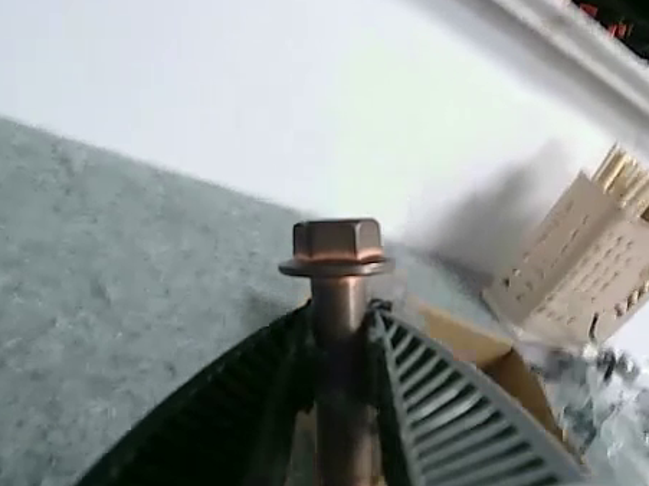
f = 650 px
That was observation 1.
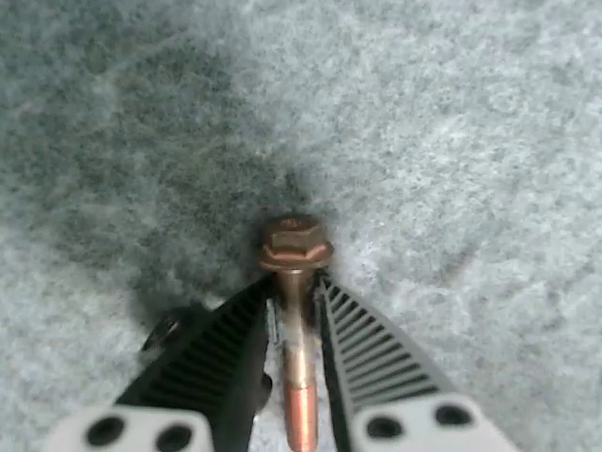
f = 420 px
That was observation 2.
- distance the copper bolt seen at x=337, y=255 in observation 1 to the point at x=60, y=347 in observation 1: 8.2in
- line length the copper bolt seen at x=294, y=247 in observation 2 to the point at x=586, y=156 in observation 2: 3.4in
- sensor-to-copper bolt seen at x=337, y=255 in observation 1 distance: 5.1in
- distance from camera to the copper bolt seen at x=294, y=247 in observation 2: 4.0in
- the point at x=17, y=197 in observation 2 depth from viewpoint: 4.1in
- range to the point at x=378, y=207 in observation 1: 23.7in
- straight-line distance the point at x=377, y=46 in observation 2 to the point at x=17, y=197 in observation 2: 3.8in
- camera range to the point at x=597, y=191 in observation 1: 22.9in
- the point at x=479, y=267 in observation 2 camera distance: 4.9in
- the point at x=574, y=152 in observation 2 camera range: 4.7in
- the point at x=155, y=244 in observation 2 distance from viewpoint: 4.4in
